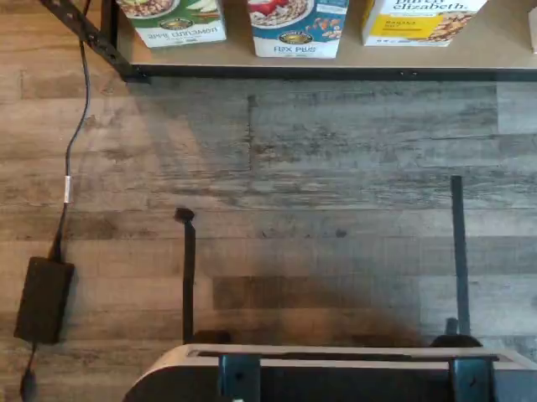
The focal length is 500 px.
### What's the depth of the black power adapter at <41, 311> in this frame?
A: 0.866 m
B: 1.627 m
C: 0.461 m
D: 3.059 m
A: 0.866 m

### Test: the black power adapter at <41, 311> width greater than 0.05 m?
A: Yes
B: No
A: Yes

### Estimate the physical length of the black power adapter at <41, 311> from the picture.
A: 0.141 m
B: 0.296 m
A: 0.141 m

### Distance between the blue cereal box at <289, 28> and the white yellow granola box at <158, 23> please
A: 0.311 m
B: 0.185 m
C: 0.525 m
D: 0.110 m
B: 0.185 m

